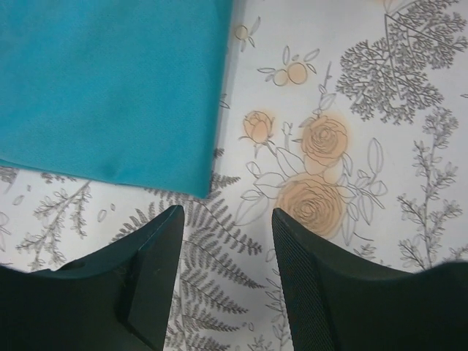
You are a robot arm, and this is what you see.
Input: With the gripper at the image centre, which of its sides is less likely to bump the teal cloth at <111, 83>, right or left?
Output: Right.
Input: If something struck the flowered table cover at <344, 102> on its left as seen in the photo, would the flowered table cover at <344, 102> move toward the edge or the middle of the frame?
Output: The edge.
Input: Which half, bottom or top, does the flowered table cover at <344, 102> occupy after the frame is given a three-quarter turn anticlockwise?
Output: Bottom.
